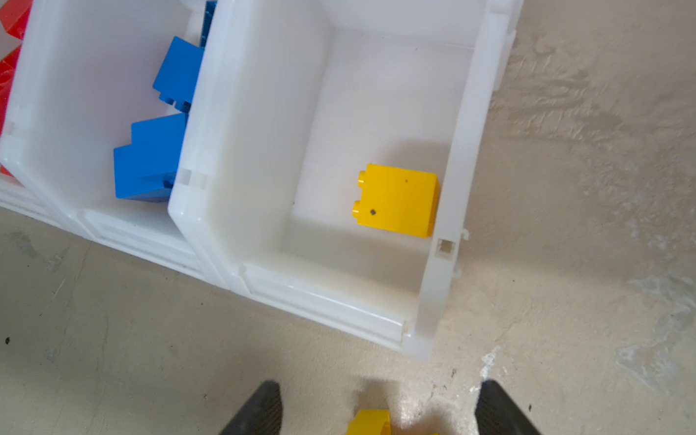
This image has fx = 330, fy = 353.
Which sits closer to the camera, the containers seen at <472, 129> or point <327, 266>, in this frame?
containers seen at <472, 129>
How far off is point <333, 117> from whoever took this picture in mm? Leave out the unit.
221
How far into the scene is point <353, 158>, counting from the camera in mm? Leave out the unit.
216
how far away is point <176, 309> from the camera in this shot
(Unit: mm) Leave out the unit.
258
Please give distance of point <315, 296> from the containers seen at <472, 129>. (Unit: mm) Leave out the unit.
109
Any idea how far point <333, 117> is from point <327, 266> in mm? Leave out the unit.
91
